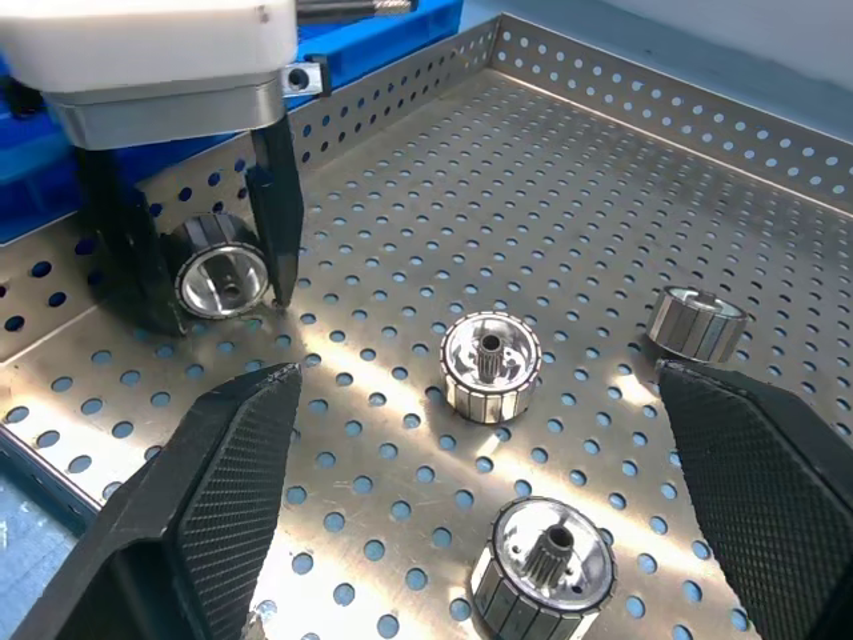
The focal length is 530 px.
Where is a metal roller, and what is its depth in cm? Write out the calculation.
Location: (489, 350)
Edges: (490, 312), (490, 423)
Size in pixels = 423 - 312 = 111 px
Actual size ≈ 4.4 cm
Depth = focal length × actual size / size in pixels = 530 × 4.4 / 111 = 21.0 cm
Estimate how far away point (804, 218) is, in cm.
36.6
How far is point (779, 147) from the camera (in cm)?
37.6
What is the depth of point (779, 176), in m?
0.39
